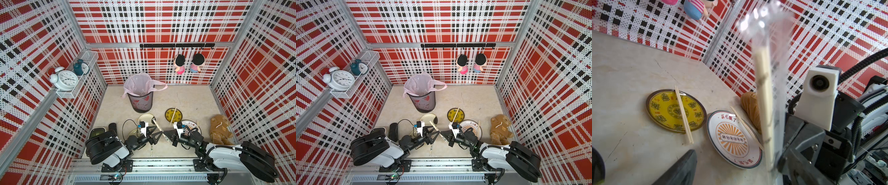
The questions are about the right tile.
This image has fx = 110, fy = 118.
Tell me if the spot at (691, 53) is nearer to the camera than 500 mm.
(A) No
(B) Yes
(A)
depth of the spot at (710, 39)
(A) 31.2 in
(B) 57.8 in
(A)
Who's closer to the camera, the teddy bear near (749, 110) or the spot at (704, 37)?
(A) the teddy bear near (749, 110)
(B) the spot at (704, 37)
(A)
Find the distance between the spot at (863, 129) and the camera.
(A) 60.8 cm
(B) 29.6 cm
(B)
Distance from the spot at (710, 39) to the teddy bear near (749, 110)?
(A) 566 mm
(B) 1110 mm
(A)
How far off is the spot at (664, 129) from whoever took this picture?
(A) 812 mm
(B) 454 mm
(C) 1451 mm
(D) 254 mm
(D)
